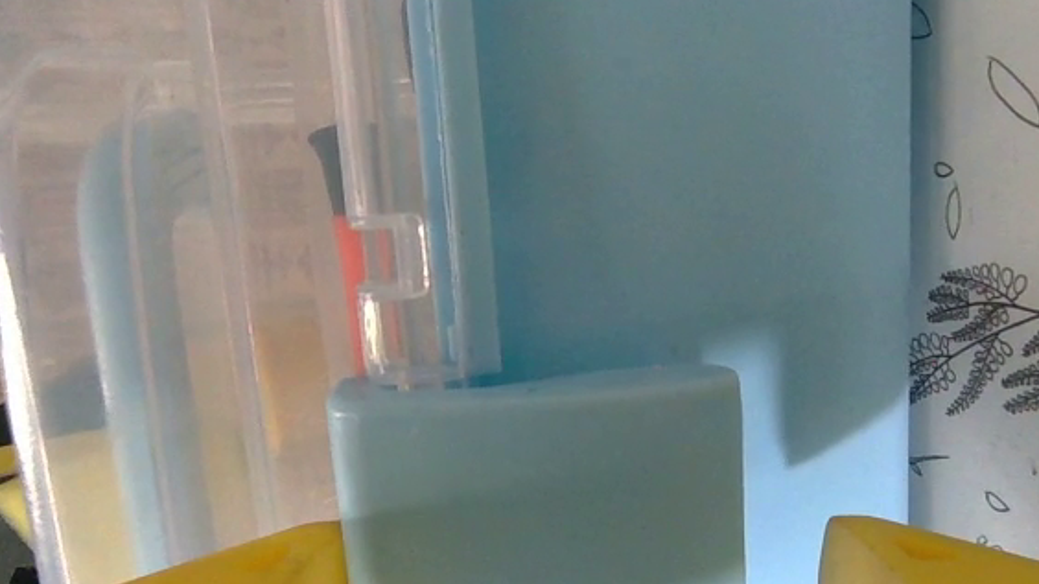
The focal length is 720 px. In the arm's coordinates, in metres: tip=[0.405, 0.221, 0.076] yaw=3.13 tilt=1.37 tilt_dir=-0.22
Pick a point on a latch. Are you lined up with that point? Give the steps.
Latch: at (544, 538)
Where the gripper would land if lowered straight down: (593, 555)
Offset right in the image ≈ 0.006 m, after correcting for the viewing angle (in raw pixels, the point is left of the landing spot)
Offset up in the image ≈ 0.007 m
Image right, in the arm's axes = (cos(yaw), sin(yaw)) = (cos(3.13), sin(3.13)) = (-1.000, 0.012)
Image up, in the arm's axes = (-sin(yaw), cos(yaw)) = (-0.012, -1.000)
Move = offset right * image right + offset up * image up = 0.006 * (-1.000, 0.012) + 0.007 * (-0.012, -1.000) = (-0.006, -0.007) m
Target = tip + move = (0.405, 0.221) + (-0.006, -0.007) = (0.399, 0.214) m
Distance to move = sqrt((-0.006)^2 + (-0.007)^2) = 0.009 m
Lined up (within 0.02 m)? 0.009 < 0.02, so yes
